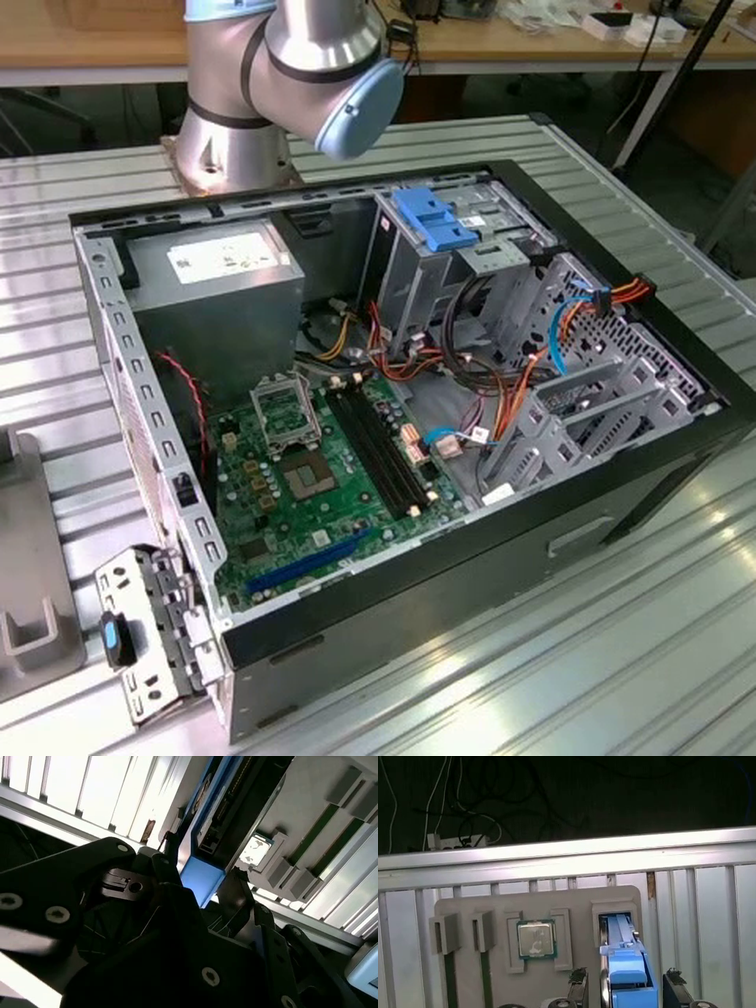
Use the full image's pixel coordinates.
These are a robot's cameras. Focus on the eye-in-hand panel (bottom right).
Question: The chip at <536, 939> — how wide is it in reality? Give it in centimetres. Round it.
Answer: 4

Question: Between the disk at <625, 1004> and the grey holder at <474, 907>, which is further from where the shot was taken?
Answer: grey holder

